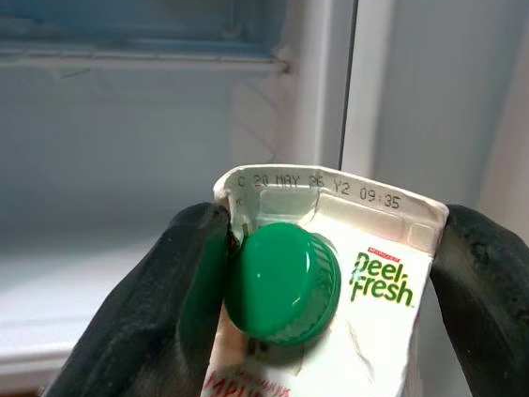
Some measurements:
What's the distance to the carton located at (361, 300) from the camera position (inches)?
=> Close to 3.5 in.
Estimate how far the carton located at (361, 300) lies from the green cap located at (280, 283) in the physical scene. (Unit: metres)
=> Best guess: 0.020 m.
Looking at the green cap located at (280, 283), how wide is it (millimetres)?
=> Just about 27 mm.
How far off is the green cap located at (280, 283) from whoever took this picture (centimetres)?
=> 8.5 cm or so.
